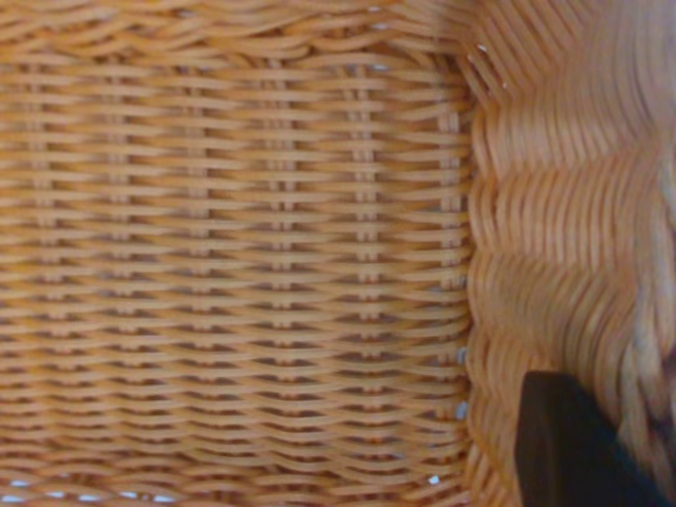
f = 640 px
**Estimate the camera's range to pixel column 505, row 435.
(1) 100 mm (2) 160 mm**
2

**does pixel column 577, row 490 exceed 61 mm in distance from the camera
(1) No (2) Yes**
2

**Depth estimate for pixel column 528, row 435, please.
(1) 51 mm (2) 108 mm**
2

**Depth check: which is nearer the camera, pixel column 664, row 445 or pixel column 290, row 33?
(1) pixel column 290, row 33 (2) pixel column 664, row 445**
2

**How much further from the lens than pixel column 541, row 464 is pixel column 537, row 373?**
28 mm

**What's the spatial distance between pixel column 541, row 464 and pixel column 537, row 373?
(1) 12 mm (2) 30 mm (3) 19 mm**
2

